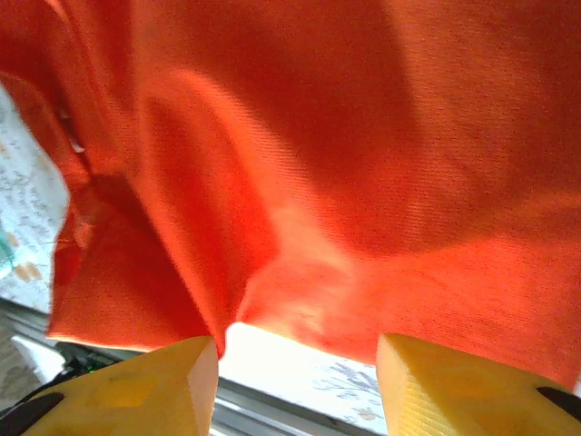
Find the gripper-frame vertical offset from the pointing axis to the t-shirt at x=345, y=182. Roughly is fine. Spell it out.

thirty-four millimetres up

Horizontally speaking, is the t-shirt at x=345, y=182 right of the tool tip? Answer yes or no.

yes

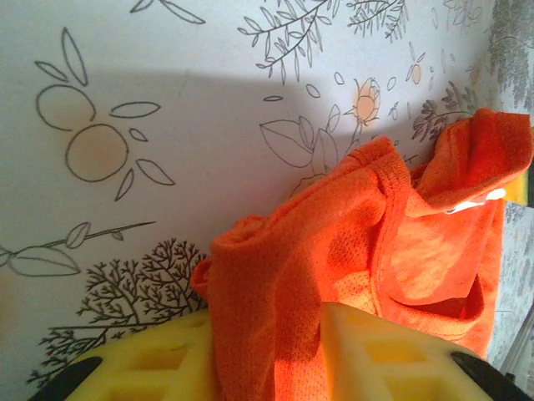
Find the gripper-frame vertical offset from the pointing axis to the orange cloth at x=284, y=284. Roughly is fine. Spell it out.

sixteen millimetres up

